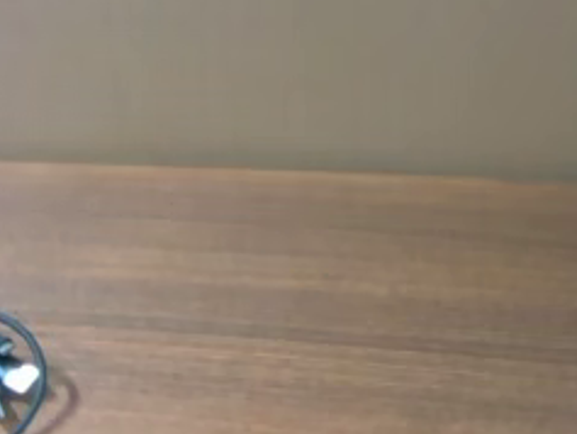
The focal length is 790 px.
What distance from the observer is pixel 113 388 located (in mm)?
424

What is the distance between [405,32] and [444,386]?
294mm

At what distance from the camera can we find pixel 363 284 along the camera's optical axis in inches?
19.35

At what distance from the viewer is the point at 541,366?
1.323 ft

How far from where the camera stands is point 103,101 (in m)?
0.679

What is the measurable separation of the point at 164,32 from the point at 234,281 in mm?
234

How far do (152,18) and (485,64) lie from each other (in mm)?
262

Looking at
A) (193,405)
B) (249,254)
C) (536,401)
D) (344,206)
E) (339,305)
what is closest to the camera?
(536,401)

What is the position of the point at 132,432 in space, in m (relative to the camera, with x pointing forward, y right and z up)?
(0.392, -0.072, -0.102)

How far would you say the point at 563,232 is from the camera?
0.526 m

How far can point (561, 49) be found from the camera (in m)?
0.562

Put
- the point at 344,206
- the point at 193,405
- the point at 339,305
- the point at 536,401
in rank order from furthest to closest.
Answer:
the point at 344,206
the point at 339,305
the point at 193,405
the point at 536,401

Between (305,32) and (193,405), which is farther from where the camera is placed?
(305,32)

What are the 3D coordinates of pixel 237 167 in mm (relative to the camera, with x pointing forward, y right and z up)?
(676, -40, 42)

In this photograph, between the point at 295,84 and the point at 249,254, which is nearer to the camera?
the point at 249,254

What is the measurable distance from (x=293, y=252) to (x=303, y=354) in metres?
0.113

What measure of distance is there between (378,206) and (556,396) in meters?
0.238

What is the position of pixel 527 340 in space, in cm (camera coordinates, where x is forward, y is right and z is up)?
(42.4, 13.2, -6.8)

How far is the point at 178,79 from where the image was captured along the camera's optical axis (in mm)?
653

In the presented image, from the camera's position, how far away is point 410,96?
0.609 m

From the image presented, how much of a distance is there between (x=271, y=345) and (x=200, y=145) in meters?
0.272

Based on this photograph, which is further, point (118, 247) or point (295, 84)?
point (295, 84)

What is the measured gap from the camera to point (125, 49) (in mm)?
652
